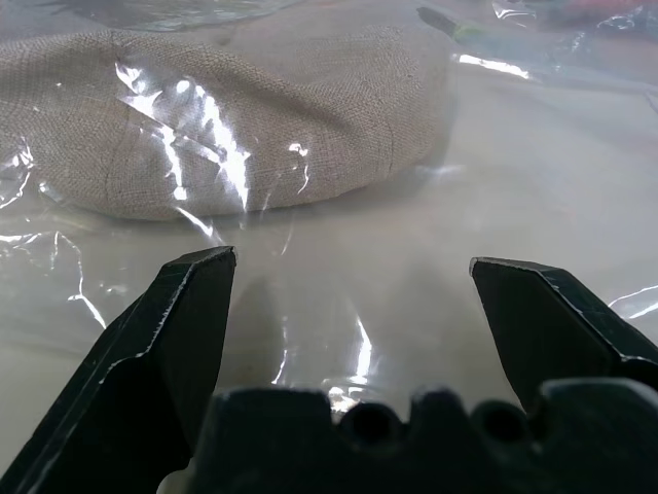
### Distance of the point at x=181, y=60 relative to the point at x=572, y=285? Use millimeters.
117 mm

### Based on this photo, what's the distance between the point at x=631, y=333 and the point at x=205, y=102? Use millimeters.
119 mm

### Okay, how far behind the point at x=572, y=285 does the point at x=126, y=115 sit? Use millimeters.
52 mm

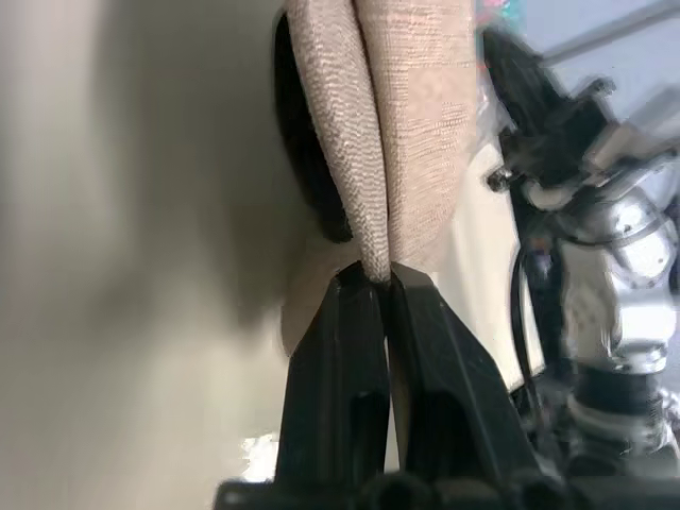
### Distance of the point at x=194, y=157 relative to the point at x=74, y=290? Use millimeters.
76 mm

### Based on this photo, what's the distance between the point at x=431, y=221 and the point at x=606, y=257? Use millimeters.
187 mm

